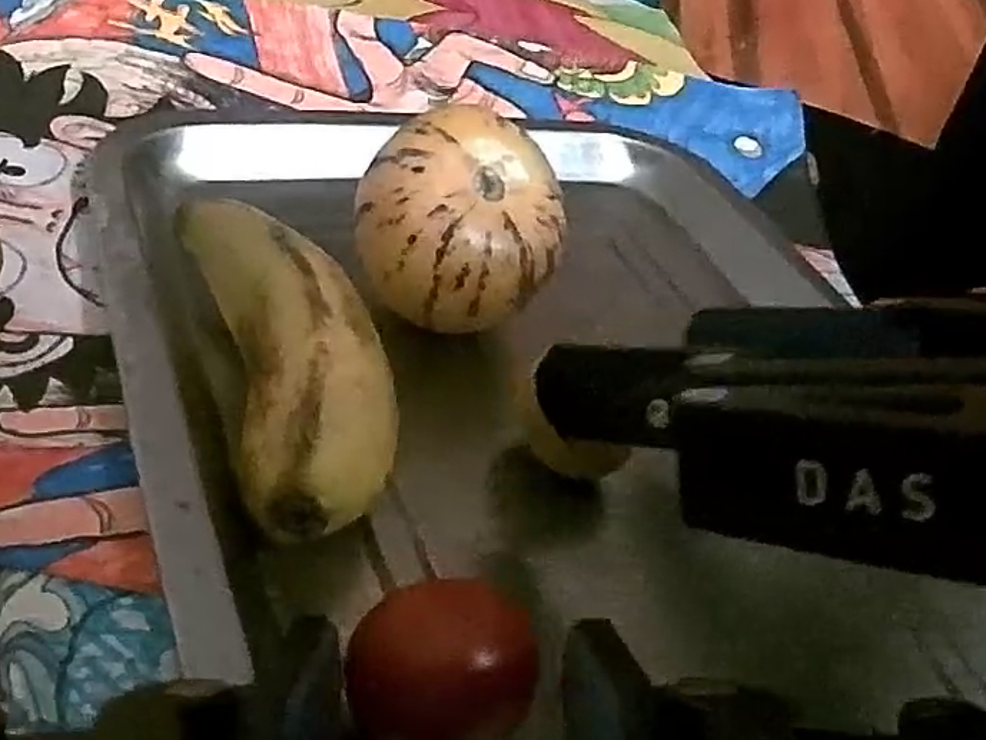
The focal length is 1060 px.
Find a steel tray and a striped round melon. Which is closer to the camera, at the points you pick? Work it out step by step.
Steel tray: pixel (627, 255), depth ≈ 31.3 cm
Striped round melon: pixel (458, 219), depth ≈ 23.4 cm
Comparison: 23.4 < 31.3
Closer: striped round melon
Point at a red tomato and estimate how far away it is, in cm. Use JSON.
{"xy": [441, 670], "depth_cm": 14.8}
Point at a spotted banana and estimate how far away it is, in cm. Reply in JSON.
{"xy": [298, 370], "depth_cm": 19.5}
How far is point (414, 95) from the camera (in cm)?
35.7
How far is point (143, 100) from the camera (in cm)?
33.0
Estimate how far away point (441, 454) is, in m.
0.228
